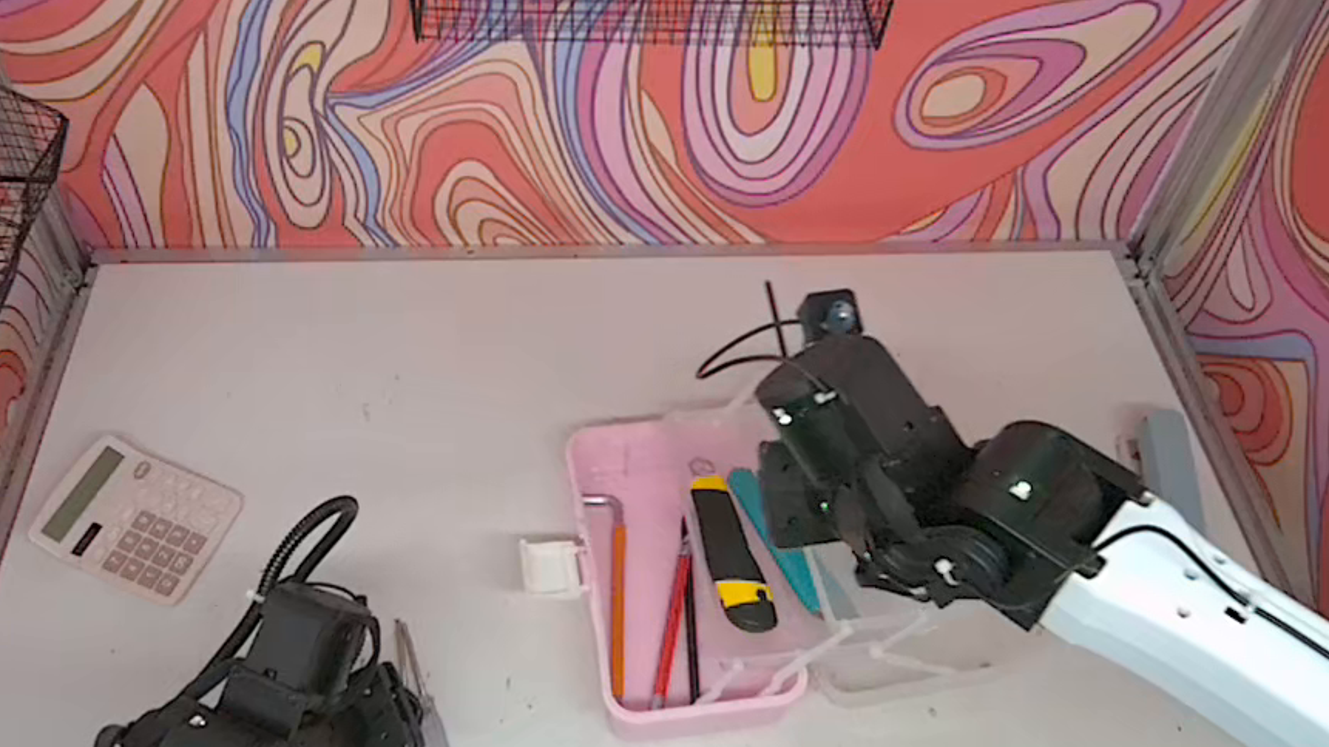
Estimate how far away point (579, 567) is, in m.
0.919
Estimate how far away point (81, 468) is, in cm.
101.2
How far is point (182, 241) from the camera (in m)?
1.269
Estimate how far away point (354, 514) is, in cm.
74.8
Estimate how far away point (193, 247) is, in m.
1.278
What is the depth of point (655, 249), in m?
1.283
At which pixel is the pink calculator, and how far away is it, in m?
(128, 513), 0.999 m
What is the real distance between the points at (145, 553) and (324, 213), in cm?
43.1
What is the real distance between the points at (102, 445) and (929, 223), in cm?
89.1
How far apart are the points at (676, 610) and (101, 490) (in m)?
0.519
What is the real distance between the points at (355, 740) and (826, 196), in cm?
77.5
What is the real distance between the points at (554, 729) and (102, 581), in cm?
40.7
